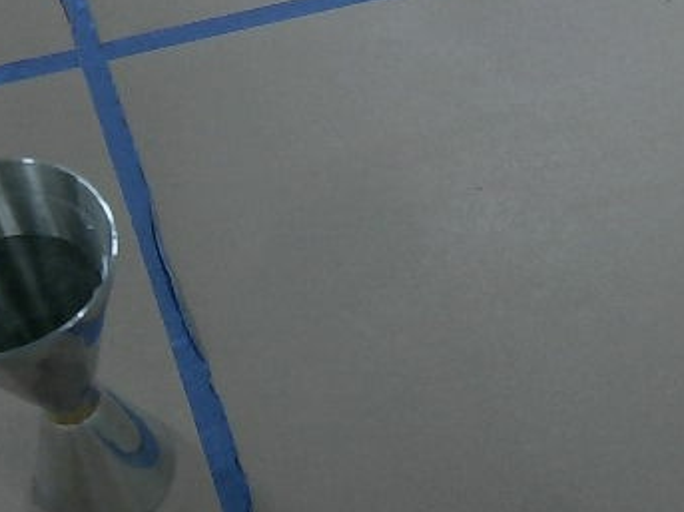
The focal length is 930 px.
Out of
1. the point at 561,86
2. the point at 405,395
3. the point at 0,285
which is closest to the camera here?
the point at 0,285

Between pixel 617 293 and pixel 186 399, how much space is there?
15.1cm

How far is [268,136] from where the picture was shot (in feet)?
1.165

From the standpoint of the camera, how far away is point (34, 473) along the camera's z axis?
27.6 cm

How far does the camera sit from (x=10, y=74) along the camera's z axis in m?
0.368

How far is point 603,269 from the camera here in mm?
327

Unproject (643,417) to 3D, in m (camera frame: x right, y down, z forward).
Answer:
(0.097, 0.052, 0.295)

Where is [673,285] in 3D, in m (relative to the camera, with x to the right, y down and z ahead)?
(0.116, 0.011, 0.324)

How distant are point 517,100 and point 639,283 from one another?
0.300 feet

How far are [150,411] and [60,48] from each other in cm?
16.4

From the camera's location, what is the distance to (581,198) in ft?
1.129

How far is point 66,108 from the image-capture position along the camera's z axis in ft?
1.177

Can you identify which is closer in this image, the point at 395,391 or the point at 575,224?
the point at 395,391

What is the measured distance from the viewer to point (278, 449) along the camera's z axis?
11.21 inches

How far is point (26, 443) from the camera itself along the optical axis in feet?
0.927

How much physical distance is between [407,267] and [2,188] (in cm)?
15.8

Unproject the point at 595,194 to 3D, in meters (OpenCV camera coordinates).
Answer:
(0.094, -0.023, 0.345)

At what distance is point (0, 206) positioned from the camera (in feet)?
0.658

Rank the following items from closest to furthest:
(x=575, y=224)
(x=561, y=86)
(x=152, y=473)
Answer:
(x=152, y=473), (x=575, y=224), (x=561, y=86)

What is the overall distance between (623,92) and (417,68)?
82 mm

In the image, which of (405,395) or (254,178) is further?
(254,178)

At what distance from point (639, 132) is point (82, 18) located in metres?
0.226

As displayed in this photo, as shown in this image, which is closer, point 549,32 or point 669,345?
point 669,345
